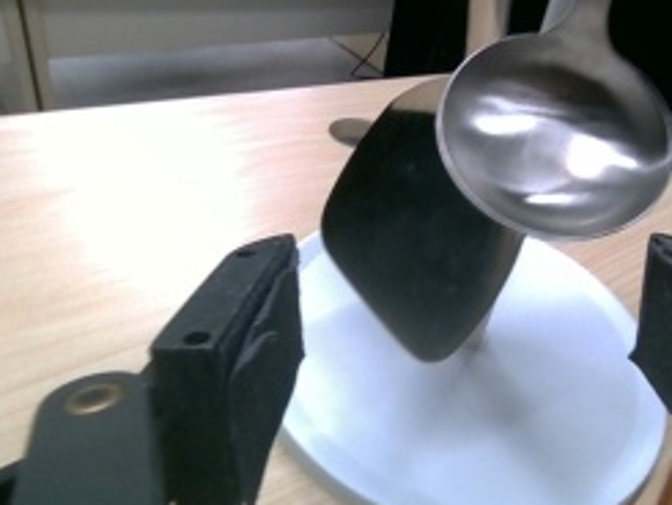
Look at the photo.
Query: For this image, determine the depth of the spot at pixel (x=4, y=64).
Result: Around 142.4 cm.
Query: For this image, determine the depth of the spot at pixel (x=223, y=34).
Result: Around 156.5 cm.
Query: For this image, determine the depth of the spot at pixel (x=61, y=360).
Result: Around 27.8 cm.
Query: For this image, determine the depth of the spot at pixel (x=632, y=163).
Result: Around 16.8 cm.
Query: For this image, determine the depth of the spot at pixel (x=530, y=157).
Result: Around 17.5 cm.
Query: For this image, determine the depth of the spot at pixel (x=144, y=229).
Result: Around 35.2 cm.
